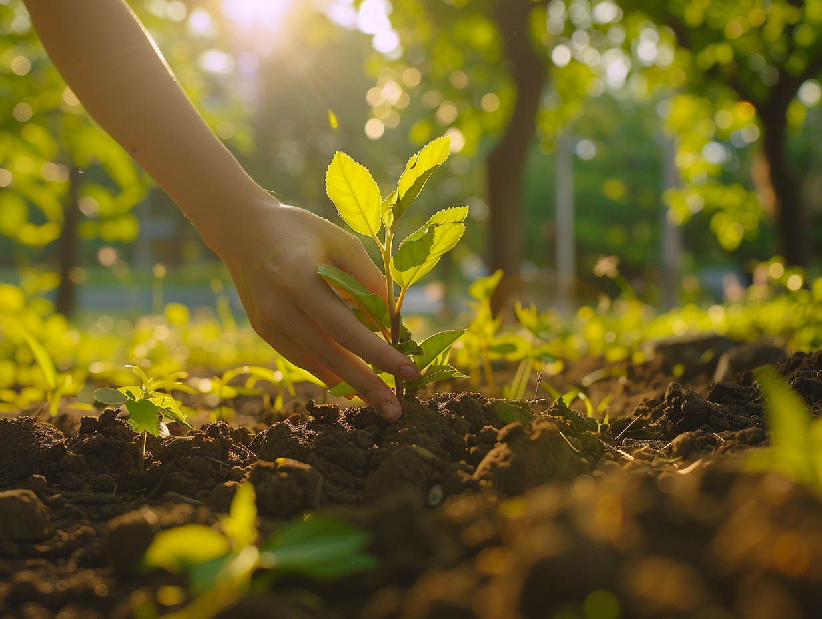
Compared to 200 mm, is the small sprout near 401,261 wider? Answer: No
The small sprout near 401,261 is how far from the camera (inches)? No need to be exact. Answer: 19 in
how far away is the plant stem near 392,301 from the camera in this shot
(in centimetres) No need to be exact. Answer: 52 cm
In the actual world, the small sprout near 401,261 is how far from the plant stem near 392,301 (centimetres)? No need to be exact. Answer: 4 cm
